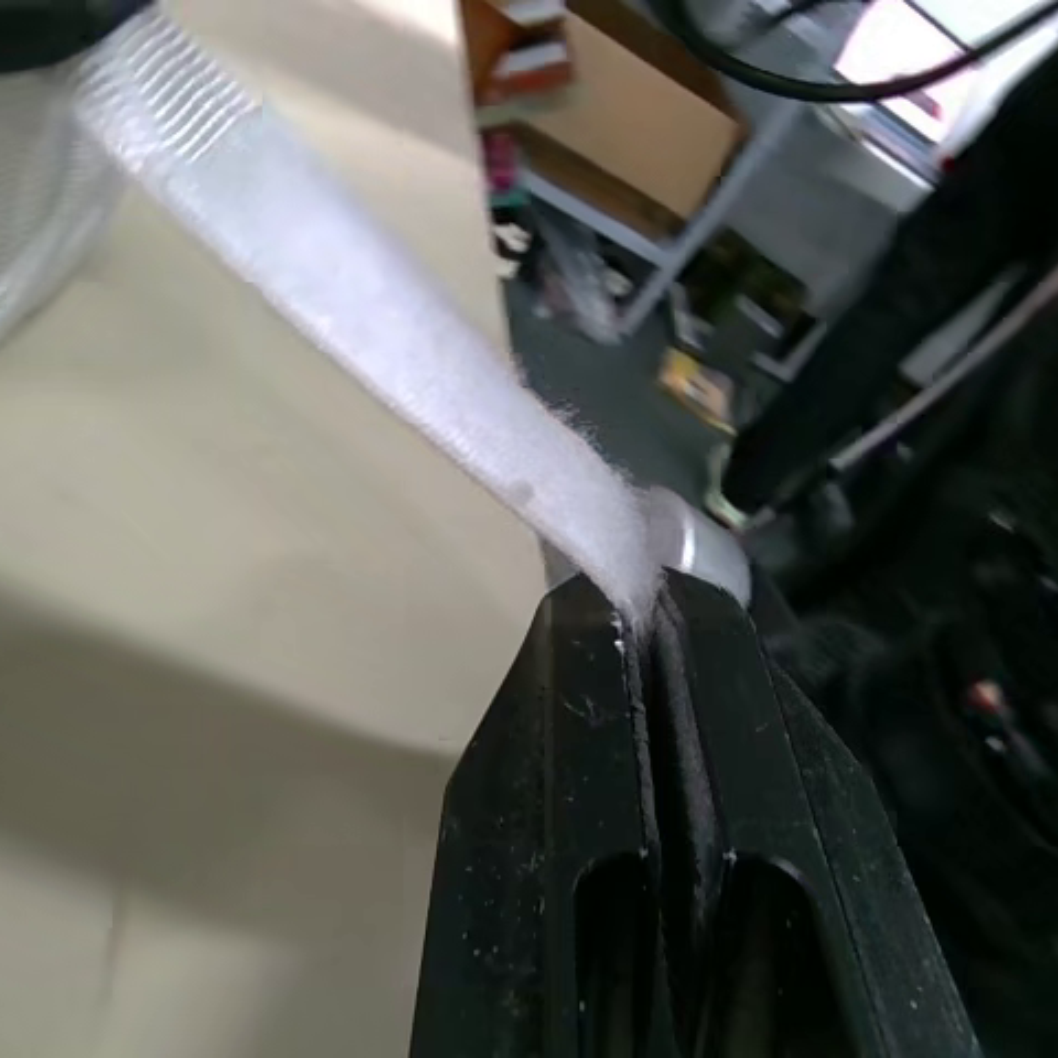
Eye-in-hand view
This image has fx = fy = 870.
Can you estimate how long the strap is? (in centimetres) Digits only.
6.4
